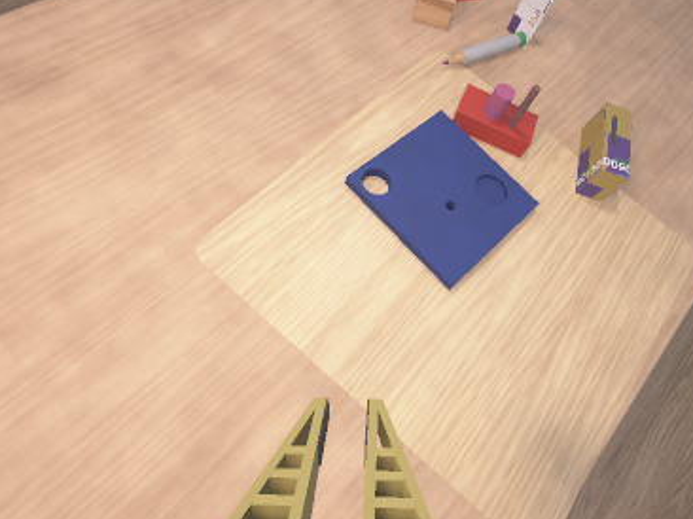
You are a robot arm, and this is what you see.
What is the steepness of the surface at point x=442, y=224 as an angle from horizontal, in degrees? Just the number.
0
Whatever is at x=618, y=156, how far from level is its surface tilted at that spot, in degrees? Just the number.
0
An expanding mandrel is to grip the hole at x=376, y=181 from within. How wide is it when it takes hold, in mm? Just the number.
30
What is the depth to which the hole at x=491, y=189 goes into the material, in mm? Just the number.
6
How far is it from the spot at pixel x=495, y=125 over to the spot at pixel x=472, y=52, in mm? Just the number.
117
